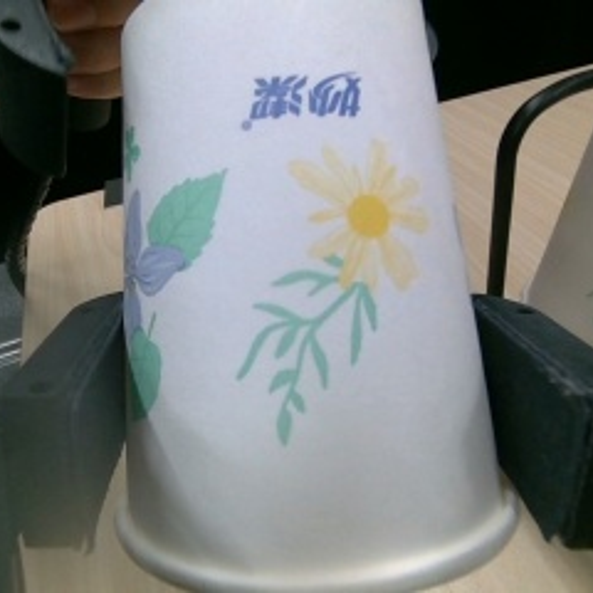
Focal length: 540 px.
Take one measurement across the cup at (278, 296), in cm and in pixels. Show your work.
Real span: about 4.5 cm
Opposite edges: (124, 296), (468, 296)
Apparent span = 468 - 124 = 344 px
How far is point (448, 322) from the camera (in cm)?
6.5
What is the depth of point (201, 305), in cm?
6.2
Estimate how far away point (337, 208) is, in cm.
6.1
